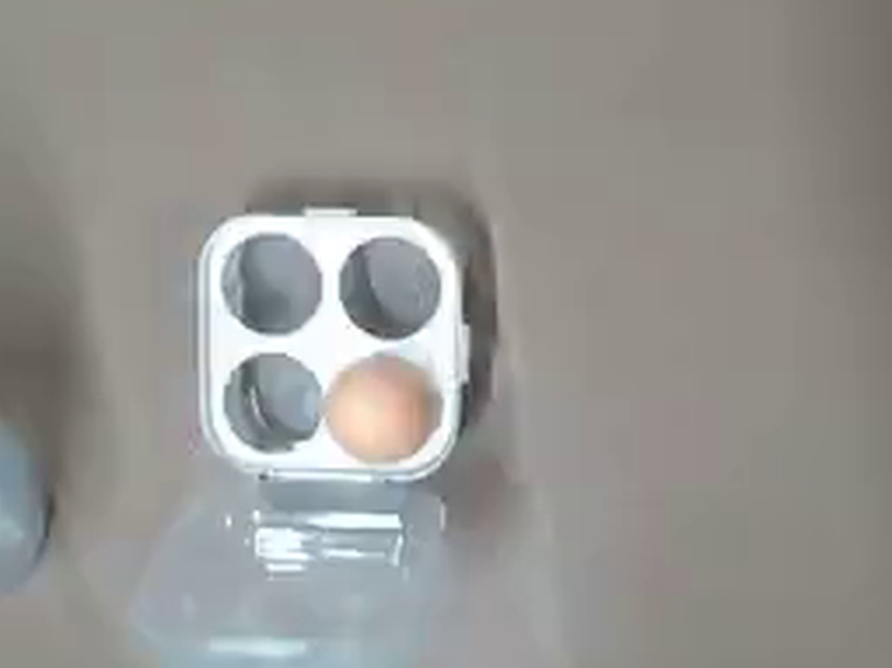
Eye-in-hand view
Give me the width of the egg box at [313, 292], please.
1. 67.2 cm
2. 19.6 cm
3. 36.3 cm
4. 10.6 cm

4.

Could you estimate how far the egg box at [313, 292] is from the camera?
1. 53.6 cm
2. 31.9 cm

1.

